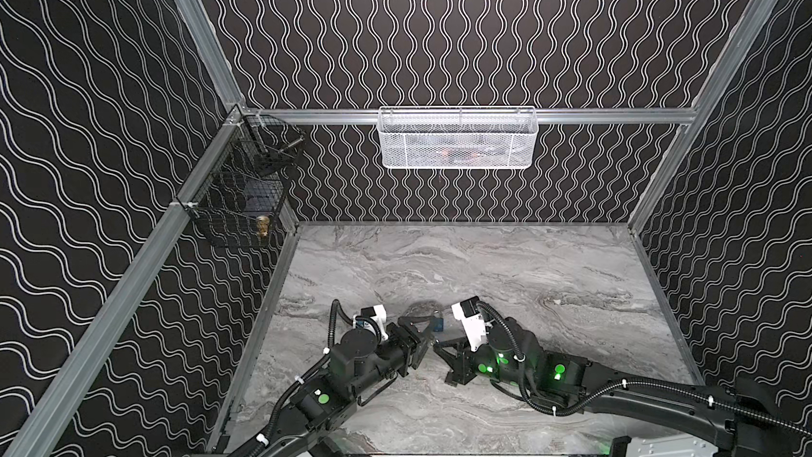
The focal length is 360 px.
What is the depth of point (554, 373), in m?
0.56
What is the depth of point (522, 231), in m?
1.22
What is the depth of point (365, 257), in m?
1.13
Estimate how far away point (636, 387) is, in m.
0.50
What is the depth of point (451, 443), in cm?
80.5
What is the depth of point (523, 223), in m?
1.26
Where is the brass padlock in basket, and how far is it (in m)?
(261, 221), 0.818 m
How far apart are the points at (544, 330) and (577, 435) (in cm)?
26.3
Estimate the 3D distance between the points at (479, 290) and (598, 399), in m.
0.57
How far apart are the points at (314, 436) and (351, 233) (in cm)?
76.8
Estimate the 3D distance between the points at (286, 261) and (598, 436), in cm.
99.5
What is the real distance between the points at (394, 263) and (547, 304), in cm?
47.6
